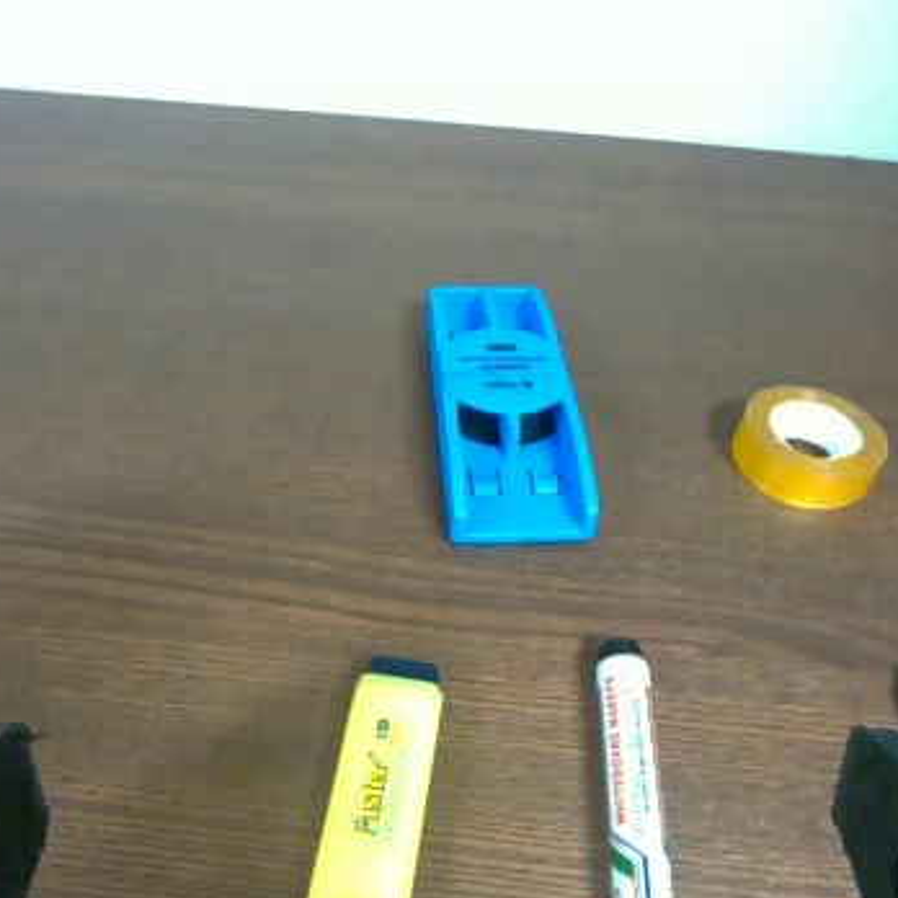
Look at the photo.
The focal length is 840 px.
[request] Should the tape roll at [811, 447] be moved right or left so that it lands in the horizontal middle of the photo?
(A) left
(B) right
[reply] (A) left
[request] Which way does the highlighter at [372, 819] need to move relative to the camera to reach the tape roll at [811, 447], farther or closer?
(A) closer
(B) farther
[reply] (B) farther
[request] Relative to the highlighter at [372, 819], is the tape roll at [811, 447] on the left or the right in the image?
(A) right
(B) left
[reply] (A) right
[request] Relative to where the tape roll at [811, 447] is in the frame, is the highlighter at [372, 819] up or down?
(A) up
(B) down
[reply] (B) down
